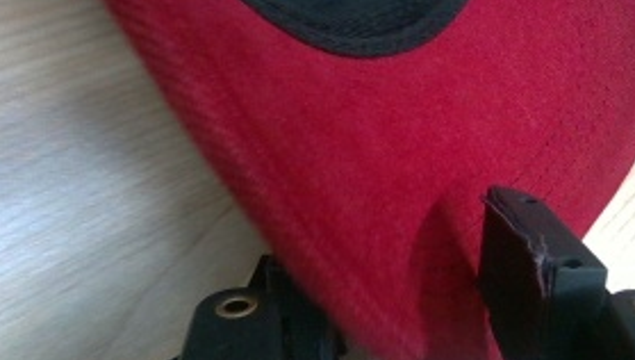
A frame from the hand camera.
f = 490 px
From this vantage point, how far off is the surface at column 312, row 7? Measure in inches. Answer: 4.8 inches.
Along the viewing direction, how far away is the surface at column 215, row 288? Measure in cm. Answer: 11.1 centimeters.
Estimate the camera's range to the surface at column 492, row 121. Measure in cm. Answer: 13.3 centimeters.
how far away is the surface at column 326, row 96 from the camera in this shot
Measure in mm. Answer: 110 millimeters.
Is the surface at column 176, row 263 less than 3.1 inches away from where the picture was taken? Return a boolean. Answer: False
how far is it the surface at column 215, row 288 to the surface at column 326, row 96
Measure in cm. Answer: 4.9 centimeters.
